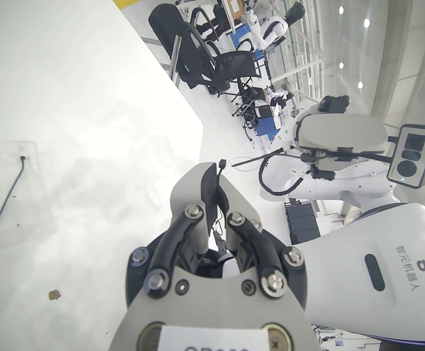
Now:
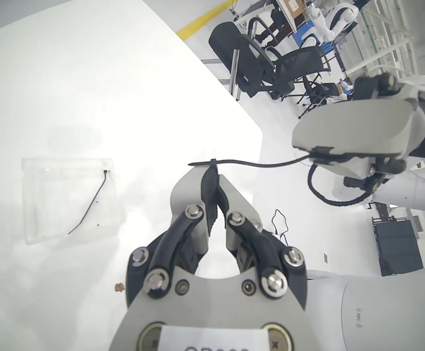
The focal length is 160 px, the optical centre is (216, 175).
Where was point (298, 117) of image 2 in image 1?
[232, 115]
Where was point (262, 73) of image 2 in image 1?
[202, 66]
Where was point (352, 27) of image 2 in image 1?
[281, 41]
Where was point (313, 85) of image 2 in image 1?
[245, 87]
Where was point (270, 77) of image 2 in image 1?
[209, 72]
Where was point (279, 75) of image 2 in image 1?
[217, 73]
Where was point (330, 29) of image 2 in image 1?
[263, 38]
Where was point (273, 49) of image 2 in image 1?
[212, 44]
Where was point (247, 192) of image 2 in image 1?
hidden
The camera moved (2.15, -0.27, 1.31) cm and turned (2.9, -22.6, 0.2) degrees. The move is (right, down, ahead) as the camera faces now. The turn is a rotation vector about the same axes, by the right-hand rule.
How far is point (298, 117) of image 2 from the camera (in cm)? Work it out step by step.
Same point in image 1: (232, 115)
Lens distortion: small
Corrected for the turn = (232, 115) rotated by (-2.9, 22.6, -0.2) degrees = (301, 117)
Disparity in x = 301 - 298 = 3 px, too small to triangulate
Depth ~ 307.5 cm
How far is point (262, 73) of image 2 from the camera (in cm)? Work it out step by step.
Same point in image 1: (202, 66)
Lens distortion: small
Corrected for the turn = (202, 66) rotated by (-2.9, 22.6, -0.2) degrees = (266, 73)
Disparity in x = 266 - 262 = 4 px, too small to triangulate
Depth ~ 113.3 cm
